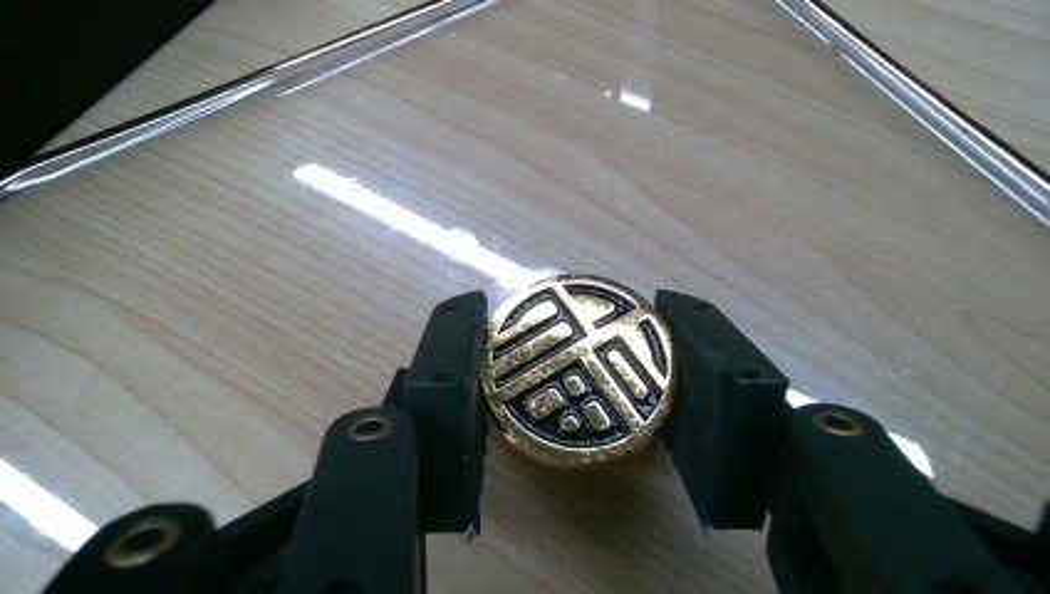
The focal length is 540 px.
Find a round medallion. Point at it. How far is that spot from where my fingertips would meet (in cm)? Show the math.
Where the fingertips would meet: at (566, 328), depth ≈ 11.2 cm
Round medallion: at (578, 365), depth ≈ 7.9 cm
Ahead = object depth - fingertip depth = 7.9 - 11.2 = -3.3 cm
Right of the fingertips ≈ -0.1 cm
Down from the fingertips ≈ 0.3 cm
Distance = sqrt(ahead^2 + right^2 + down^2) = sqrt((-3.3)^2 + (-0.1)^2 + 0.3^2) = 3.3 cm
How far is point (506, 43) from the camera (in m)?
0.16
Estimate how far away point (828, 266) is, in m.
0.13
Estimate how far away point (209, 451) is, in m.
0.11
